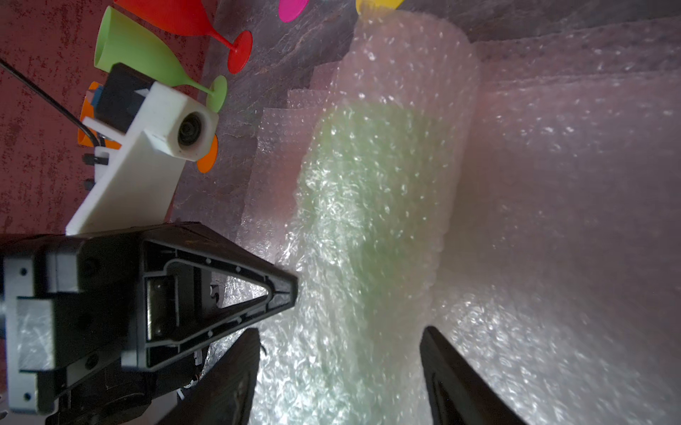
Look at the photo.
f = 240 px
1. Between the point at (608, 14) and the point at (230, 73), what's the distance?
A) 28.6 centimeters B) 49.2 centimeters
B
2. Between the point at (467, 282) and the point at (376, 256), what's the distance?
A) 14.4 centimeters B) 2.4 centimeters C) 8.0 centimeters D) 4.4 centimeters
C
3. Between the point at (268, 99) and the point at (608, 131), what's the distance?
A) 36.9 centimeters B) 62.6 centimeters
A
